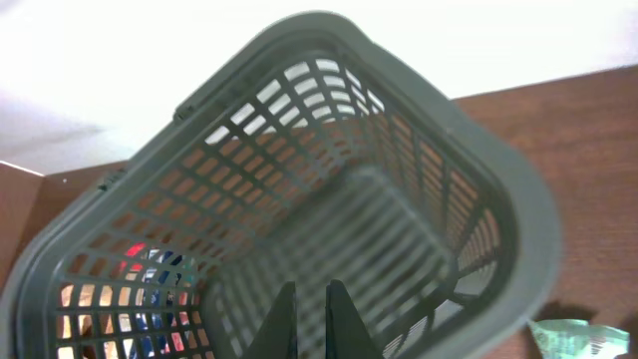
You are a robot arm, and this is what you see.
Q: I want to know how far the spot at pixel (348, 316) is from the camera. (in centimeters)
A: about 7.1 centimeters
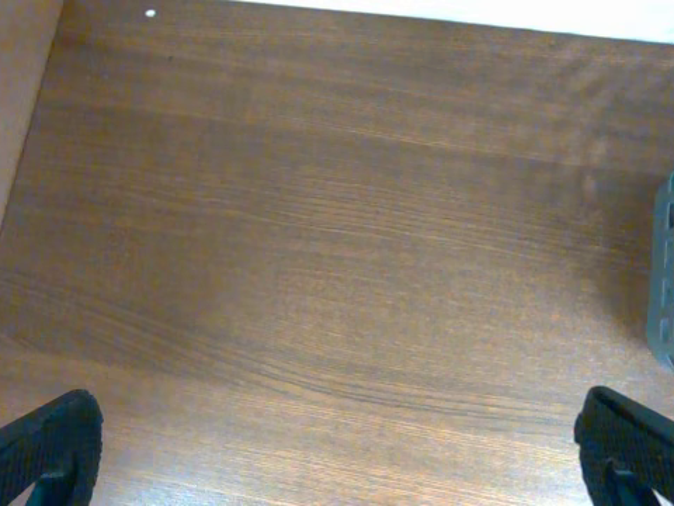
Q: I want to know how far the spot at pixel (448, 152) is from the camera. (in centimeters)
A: about 47.4 centimeters
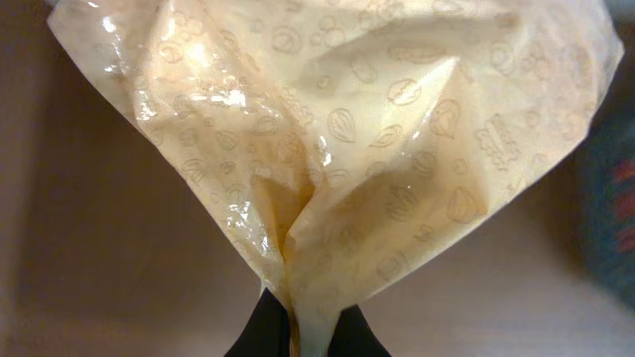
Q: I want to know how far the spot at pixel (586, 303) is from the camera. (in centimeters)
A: about 35.5 centimeters
